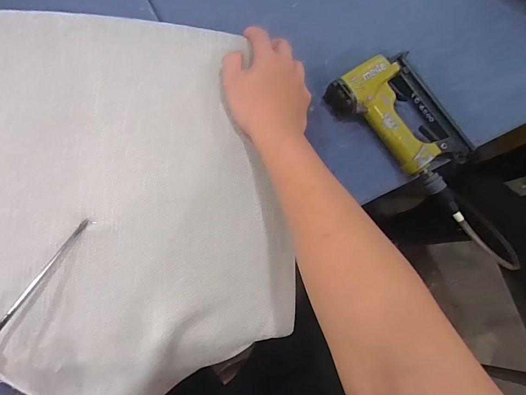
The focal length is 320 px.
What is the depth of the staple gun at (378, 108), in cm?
45.4
